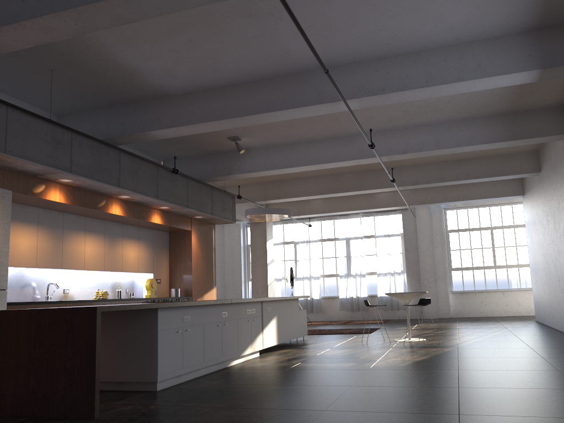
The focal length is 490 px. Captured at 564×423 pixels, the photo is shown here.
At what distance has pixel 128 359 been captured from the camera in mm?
5459

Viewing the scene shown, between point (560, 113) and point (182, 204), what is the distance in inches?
271

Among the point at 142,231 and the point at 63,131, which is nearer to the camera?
the point at 63,131

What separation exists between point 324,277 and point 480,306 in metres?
5.44

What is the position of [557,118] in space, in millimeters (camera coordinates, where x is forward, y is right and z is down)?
(8281, 4326, -1766)

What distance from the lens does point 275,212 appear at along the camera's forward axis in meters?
10.1

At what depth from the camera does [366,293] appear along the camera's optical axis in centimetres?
1717

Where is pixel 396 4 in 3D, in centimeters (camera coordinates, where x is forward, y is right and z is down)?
(514, 99, -230)

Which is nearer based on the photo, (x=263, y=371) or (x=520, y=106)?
(x=263, y=371)

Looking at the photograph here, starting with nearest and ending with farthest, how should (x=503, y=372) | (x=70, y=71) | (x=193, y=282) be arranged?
(x=503, y=372), (x=70, y=71), (x=193, y=282)

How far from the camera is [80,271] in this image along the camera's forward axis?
327 inches

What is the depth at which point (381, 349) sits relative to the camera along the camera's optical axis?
8.36 metres

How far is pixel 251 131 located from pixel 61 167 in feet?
11.4

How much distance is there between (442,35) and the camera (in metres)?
5.81

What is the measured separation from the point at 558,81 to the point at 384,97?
9.75 ft

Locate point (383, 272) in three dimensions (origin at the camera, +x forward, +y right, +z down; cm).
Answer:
(1716, 285, 179)

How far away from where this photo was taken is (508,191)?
13.8 meters

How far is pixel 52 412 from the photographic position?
4.35 metres

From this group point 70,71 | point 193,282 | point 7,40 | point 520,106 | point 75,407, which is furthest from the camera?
point 193,282

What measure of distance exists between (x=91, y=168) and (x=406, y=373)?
509cm

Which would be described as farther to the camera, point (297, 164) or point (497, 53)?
point (297, 164)

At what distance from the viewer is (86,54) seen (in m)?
5.91

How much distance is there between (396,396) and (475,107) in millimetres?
5441
